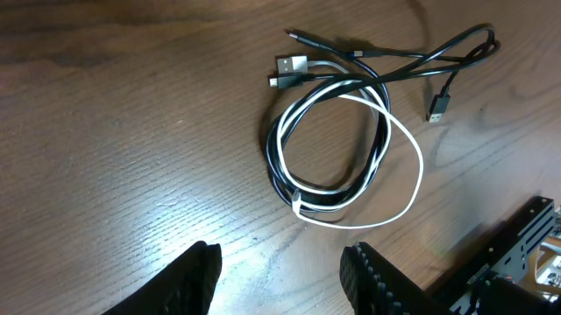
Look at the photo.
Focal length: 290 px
The separation between the fingertips and the small plug at (441, 100) measures 27.3 centimetres.
